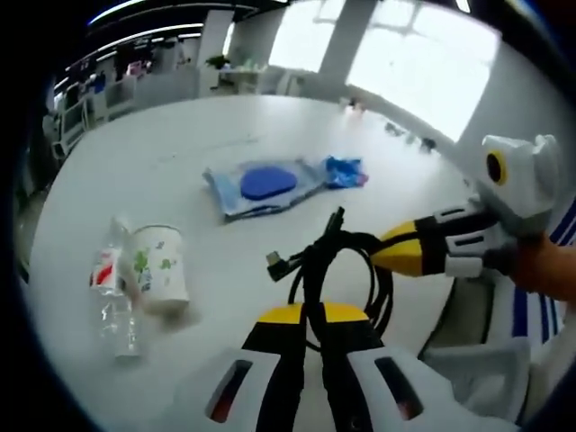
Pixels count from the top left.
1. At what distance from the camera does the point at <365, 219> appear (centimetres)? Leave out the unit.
35.9
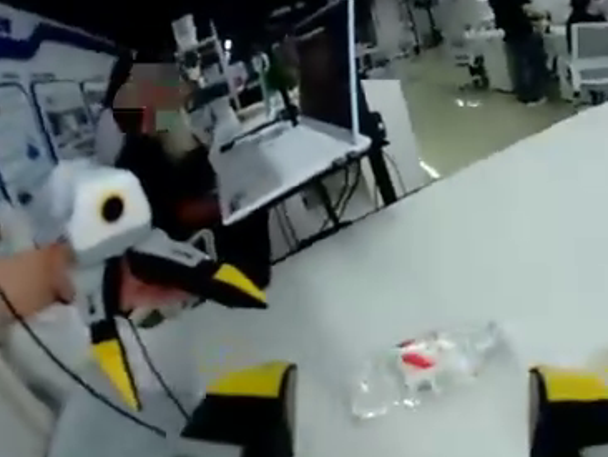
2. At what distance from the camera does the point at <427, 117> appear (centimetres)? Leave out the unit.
355.6
